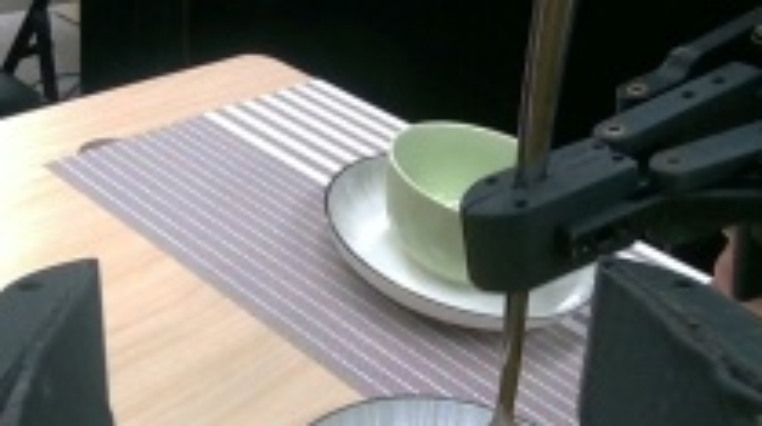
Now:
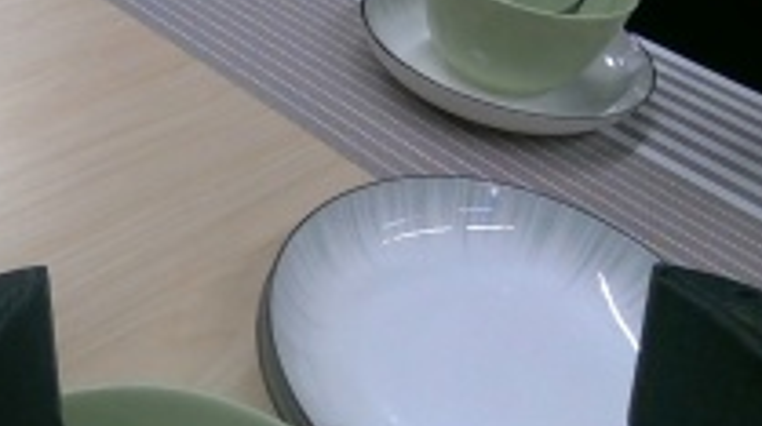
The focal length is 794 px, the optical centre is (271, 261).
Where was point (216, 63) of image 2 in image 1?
[187, 258]
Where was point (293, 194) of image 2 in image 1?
[264, 404]
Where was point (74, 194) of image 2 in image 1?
hidden
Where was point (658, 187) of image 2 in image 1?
hidden
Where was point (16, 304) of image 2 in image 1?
on the gripper
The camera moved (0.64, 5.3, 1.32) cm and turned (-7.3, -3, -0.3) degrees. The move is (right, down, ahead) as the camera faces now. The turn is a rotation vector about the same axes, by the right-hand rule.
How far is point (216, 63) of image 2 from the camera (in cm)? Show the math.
Same point in image 1: (187, 258)
Lens distortion: small
With the camera's turn undone = (187, 258) rotated by (7.3, 3, 0.3) degrees = (229, 156)
Disparity in y = 156 − 63 = 93 px
Pixels from centre = 156 − 261 = -105 px
Depth = (focal length × move down − pixels from centre × move ahead) ÷ disparity = (794 × 5.3 − (-105) × 1.32) ÷ 93 = (4208.2 − (-138.6)) ÷ 93 = 4346.8 ÷ 93 = 46.7 cm
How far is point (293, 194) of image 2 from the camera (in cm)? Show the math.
Same point in image 1: (264, 404)
Lens distortion: small
With the camera's turn undone = (264, 404) rotated by (7.3, 3, 0.3) degrees = (305, 301)
Disparity in y = 301 − 194 = 107 px
Pixels from centre = 301 − 261 = 40 px
Depth = (focal length × move down − pixels from centre × move ahead) ÷ disparity = (794 × 5.3 − 40 × 1.32) ÷ 107 = (4208.2 − 52.8) ÷ 107 = 4155.4 ÷ 107 = 38.8 cm
